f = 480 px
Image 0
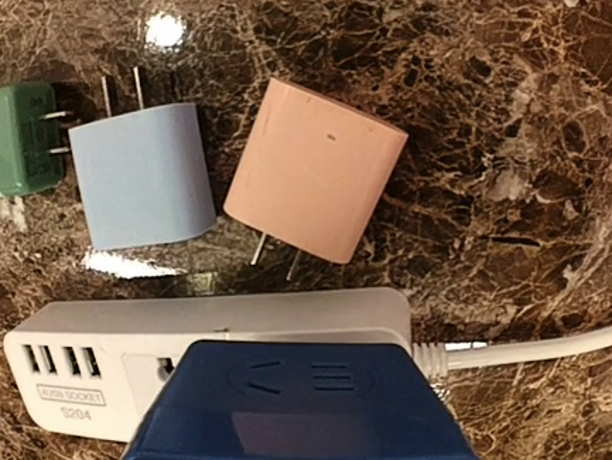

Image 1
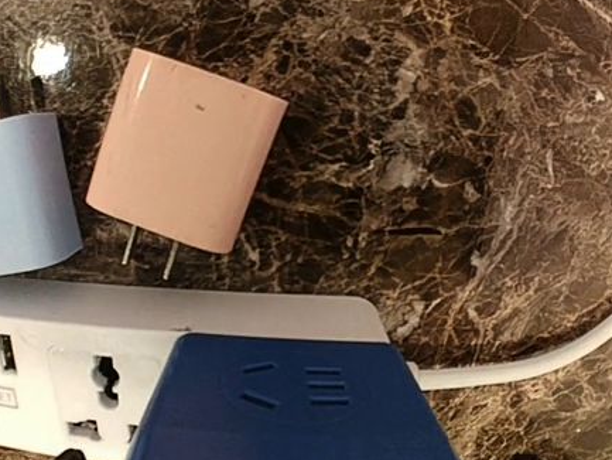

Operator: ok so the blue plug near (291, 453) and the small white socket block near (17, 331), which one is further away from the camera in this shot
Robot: the small white socket block
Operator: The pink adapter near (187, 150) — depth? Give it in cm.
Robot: 11.3 centimetres
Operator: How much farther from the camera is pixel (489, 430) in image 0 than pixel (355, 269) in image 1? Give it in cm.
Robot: 2.4 centimetres
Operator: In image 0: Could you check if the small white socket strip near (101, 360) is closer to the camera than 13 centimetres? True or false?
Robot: false
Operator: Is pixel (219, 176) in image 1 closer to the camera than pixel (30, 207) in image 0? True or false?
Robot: true
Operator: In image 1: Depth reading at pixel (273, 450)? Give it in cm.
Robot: 7.6 centimetres
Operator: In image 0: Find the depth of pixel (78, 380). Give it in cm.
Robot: 16.4 centimetres
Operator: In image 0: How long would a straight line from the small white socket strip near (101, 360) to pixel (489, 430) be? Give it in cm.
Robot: 15.3 centimetres
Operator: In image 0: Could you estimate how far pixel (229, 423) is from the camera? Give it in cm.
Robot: 7.8 centimetres
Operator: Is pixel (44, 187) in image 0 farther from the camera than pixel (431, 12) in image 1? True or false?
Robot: true
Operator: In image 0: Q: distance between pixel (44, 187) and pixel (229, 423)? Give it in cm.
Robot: 13.0 centimetres
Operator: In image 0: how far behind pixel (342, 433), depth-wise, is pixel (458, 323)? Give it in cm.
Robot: 9.0 centimetres
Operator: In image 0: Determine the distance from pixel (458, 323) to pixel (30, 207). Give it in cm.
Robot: 17.8 centimetres
